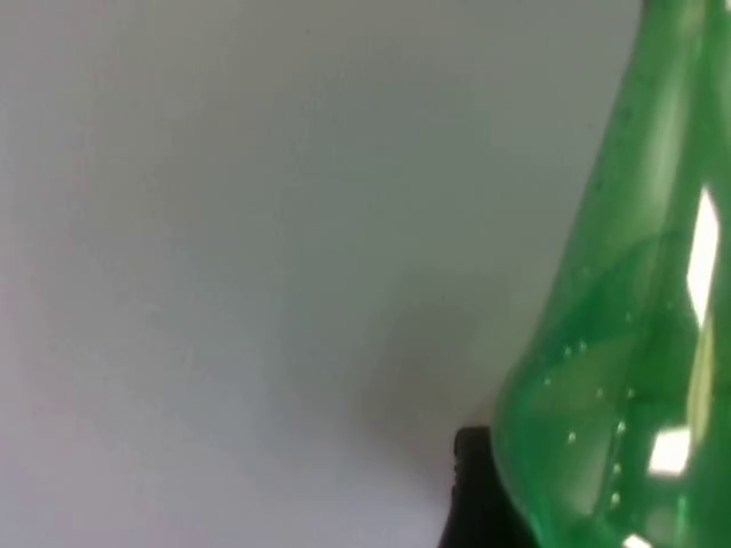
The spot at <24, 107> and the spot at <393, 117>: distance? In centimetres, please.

Roughly 5 cm in a straight line.

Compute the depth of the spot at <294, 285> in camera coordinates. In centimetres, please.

11 cm or so.

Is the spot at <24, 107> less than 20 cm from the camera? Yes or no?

Yes.

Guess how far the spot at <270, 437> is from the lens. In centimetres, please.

I'd say 12 cm.

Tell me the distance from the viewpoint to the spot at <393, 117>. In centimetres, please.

That's 10 cm.

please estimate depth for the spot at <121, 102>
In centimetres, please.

Roughly 10 cm from the viewpoint.

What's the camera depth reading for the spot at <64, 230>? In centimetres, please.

10 cm or so.

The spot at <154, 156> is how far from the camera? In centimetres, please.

The depth is 10 cm.

